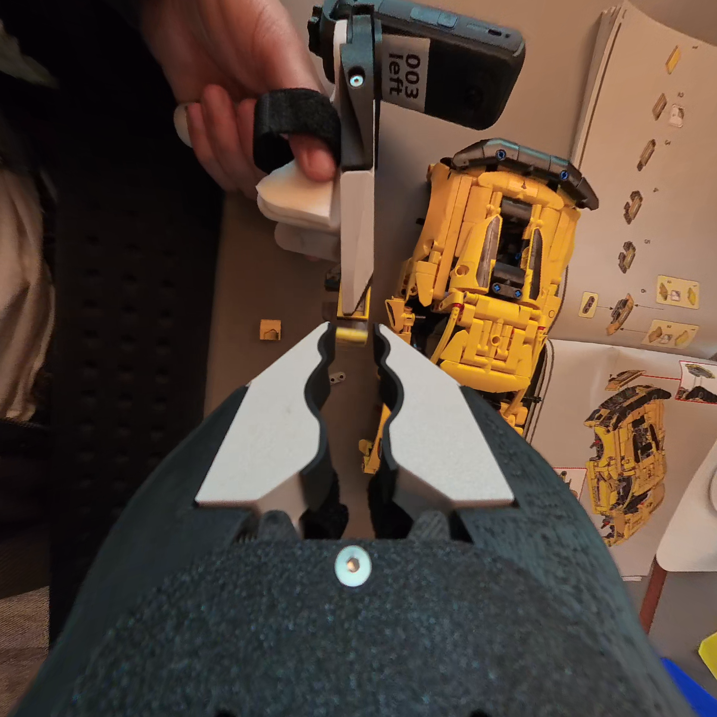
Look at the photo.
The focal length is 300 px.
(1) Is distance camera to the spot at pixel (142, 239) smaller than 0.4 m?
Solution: Yes.
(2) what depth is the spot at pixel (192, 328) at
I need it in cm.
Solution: 22.7
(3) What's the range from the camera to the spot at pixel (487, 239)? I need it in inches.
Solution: 8.0
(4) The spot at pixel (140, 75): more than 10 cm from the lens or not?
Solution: Yes.
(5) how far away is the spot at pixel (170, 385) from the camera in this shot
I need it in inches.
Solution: 8.9
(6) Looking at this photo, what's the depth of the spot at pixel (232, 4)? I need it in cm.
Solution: 13.6
